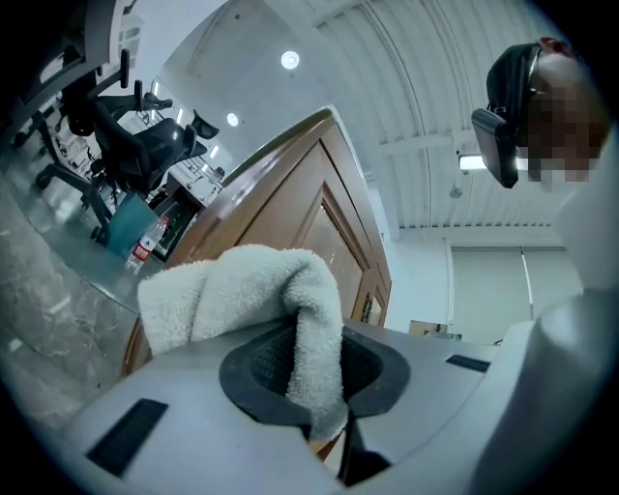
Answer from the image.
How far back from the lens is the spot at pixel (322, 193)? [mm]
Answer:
Close to 156 mm.
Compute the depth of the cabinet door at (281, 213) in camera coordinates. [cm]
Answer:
I'd estimate 11.5 cm.
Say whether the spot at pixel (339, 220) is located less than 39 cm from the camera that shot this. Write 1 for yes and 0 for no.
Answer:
1
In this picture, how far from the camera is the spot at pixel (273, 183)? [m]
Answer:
Roughly 0.107 m from the viewpoint.
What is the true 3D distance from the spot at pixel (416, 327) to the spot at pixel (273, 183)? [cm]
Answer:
Estimated: 310.7 cm.
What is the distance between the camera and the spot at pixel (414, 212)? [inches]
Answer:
Looks like 106.8 in.
